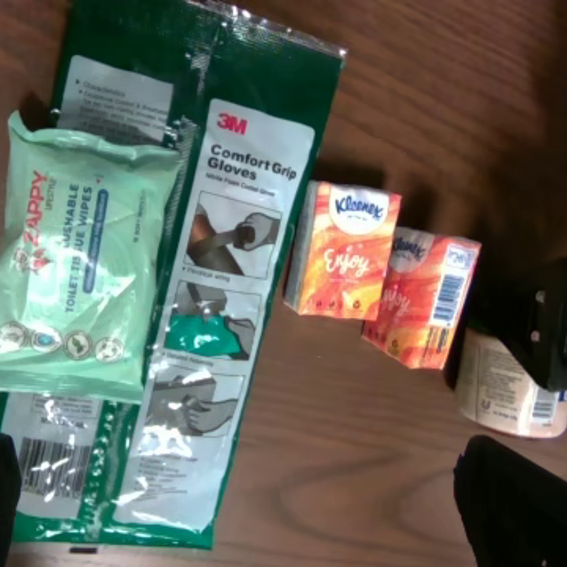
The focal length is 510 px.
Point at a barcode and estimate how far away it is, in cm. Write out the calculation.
Pixel: (52, 462)
Edge pixels: (49, 495), (56, 443)
Apparent size = √((56 - 49)² + (495 - 443)²) = 52 px
Actual size ≈ 3.0 cm
Distance = focal length × actual size / apparent size = 510 × 3.0 / 52 = 29.4 cm
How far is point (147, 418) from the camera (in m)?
0.280
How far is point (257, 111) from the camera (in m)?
0.265
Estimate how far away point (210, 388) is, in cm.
28.6
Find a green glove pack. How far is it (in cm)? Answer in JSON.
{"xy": [189, 77], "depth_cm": 25.4}
